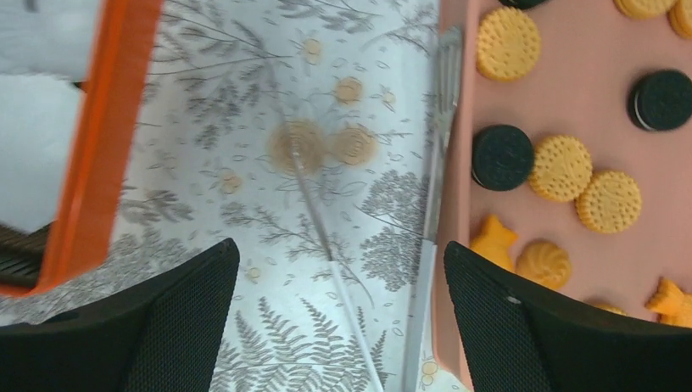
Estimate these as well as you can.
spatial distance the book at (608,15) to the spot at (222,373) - Not found
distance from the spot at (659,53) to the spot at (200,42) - 33.7 cm
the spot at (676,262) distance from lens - 28.8 cm
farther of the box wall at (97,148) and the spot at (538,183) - The spot at (538,183)
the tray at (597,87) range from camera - 26.9 cm
